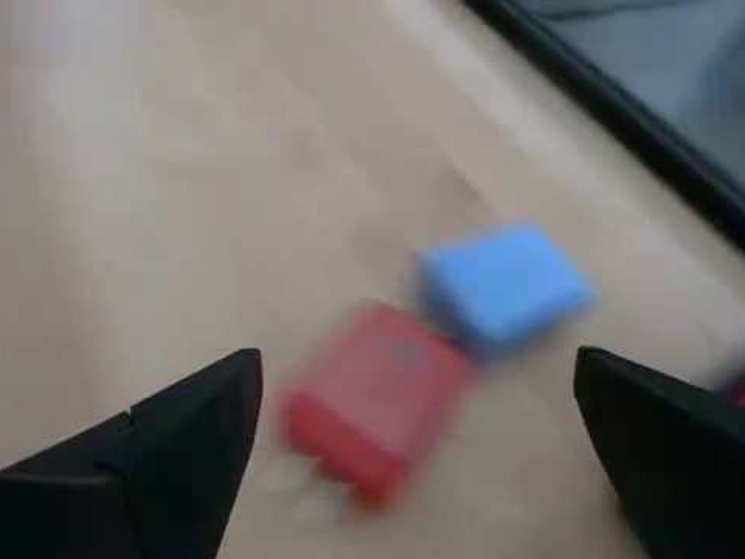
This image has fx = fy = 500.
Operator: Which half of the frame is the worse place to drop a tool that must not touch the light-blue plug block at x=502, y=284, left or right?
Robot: Right.
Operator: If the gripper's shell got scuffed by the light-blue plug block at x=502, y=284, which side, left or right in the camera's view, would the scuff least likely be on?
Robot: Left.
